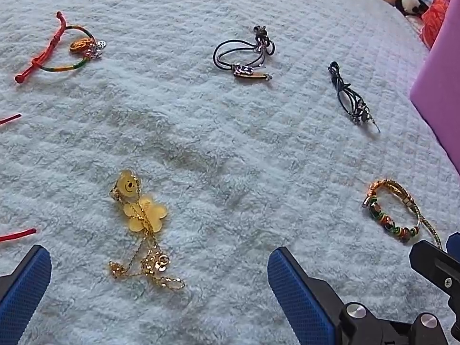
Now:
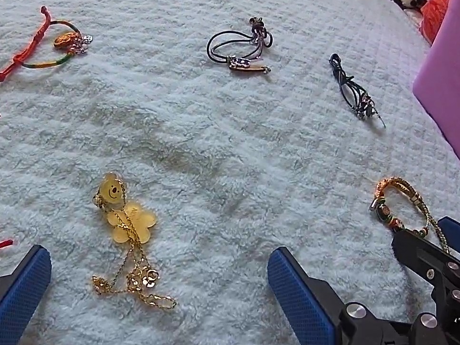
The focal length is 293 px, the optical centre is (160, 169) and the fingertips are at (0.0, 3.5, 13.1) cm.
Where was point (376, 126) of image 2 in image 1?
[371, 131]
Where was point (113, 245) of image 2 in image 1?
[128, 233]
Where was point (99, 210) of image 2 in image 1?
[115, 203]
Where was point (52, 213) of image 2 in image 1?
[72, 205]
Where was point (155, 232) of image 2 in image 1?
[166, 223]
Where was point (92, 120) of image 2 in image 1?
[108, 122]
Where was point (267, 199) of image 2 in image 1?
[266, 195]
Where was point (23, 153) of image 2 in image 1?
[44, 150]
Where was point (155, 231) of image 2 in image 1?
[166, 221]
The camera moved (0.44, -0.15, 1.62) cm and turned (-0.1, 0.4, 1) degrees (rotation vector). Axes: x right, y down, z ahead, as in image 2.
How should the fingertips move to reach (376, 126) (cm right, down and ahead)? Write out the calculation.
In image 1: (371, 131)
Lens distortion: too large to triangulate
Depth by eye ≈ 18.8 cm
Right of the camera ≈ 17.5 cm
Down from the camera ≈ -3.5 cm
Offset = (right, down, depth) - fingertips = (17.5, -3.5, 18.8) - (0.0, 3.5, 13.1) = (17.5, -7.0, 5.7) cm
Between the fingers? no
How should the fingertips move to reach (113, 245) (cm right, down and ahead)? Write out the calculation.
In image 1: (128, 233)
Lens distortion: small
Corrected for the turn = (128, 233) rotated by (0.1, -0.4, -1) degrees = (127, 233)
Parallax in x = 127 - 113 = 14 px
Pixels from centre = 127 - 160 = -33 px
Depth = (focal length * move right - pixels from centre * move ahead) / parallax = (293 * 0.44 - (-33) * 1.62) / 14 = (128.92 - (-53.46)) / 14 = 182.38 / 14 = 13.0 cm
Right of the camera ≈ -2.2 cm
Down from the camera ≈ 3.5 cm
Offset = (right, down, depth) - fingertips = (-2.2, 3.5, 13.0) - (0.0, 3.5, 13.1) = (-2.2, 0.0, -0.1) cm
Between the fingers? maybe
